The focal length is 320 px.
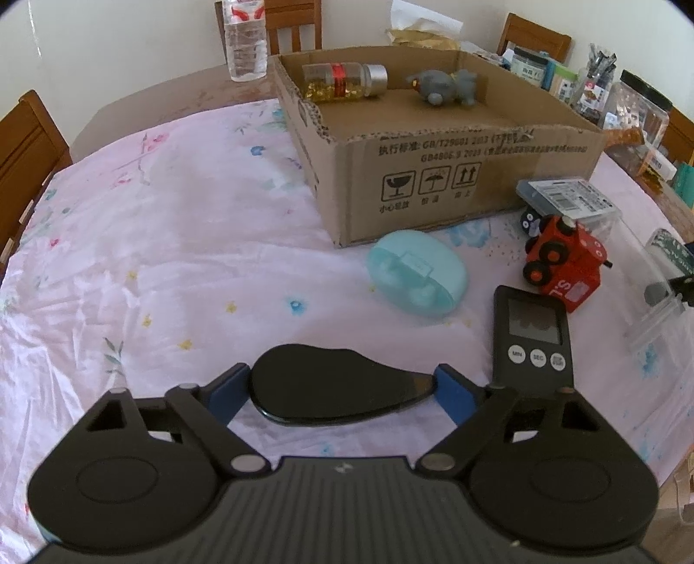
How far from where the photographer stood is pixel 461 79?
28.5 cm

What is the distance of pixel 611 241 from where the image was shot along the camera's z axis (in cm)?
21.6

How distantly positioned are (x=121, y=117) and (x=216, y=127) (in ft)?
0.85

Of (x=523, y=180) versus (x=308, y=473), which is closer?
(x=308, y=473)

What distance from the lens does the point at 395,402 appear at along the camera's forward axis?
0.13 meters

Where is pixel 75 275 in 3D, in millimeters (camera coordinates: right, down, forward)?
(-207, -12, 185)

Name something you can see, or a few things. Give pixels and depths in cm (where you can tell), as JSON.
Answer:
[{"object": "open cardboard box", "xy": [477, 160], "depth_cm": 17.2}, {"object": "water bottle", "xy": [244, 39]}, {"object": "pill bottle", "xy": [342, 80], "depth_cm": 28.3}, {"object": "teal oval case", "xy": [416, 277], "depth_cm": 16.5}, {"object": "black timer", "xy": [531, 334], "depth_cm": 15.8}, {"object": "grey toy animal", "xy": [446, 87], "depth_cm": 28.3}]

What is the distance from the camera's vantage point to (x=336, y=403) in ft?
0.42

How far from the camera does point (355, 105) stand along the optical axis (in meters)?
0.31

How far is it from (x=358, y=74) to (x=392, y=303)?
0.26m

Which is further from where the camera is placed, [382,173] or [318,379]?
[382,173]

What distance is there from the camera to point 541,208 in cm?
18.3

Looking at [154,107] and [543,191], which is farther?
[154,107]

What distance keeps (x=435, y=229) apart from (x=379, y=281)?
7.0 cm

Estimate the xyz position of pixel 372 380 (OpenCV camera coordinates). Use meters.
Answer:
(0.012, 0.039, 0.137)

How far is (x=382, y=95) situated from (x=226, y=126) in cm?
18.3

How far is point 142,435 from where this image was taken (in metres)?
0.06

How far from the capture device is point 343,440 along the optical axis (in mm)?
136
